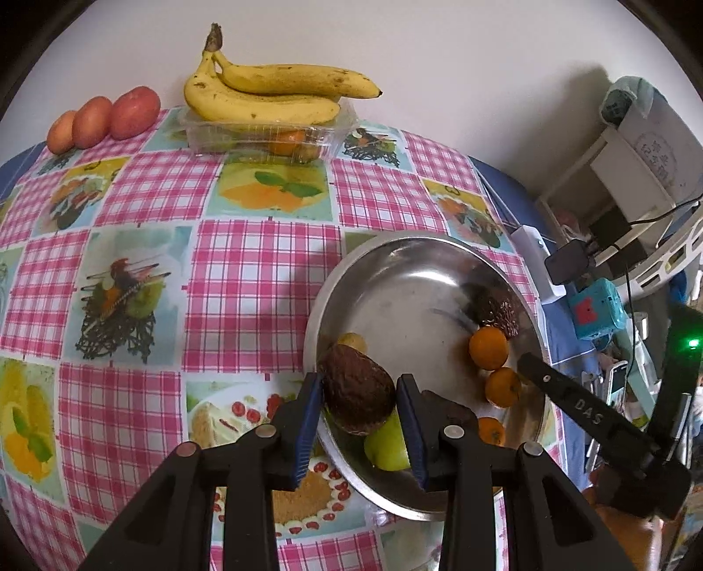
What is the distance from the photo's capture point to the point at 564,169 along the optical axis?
0.434 metres

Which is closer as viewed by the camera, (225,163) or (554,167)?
(225,163)

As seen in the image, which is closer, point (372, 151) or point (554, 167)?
point (372, 151)

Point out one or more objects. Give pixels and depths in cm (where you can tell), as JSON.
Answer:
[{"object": "small yellowish fruit", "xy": [352, 341]}, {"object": "clear plastic tray", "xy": [268, 132]}, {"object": "round steel bowl", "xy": [396, 264], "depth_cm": 22.4}, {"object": "dark scaly fruit", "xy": [494, 305], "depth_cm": 22.6}, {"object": "green apple", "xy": [389, 444], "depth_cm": 14.8}, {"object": "dark brown avocado", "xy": [356, 389], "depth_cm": 10.9}]

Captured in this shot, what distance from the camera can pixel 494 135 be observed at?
381mm

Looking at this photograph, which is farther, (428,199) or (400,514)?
(428,199)

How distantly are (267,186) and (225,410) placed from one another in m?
0.201

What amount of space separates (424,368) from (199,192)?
0.256 m

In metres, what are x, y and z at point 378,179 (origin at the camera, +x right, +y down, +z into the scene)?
(0.026, -0.153, 0.292)

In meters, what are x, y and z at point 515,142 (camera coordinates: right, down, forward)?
(0.316, -0.331, 0.391)

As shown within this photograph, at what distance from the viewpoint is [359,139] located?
12.79 inches

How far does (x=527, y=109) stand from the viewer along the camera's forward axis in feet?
1.036

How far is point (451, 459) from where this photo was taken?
0.206 feet

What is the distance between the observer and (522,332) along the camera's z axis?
0.240m

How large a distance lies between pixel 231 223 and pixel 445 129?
39.5cm

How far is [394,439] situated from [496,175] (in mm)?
513

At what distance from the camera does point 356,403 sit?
0.350 ft

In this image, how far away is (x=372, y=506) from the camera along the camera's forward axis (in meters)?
0.156
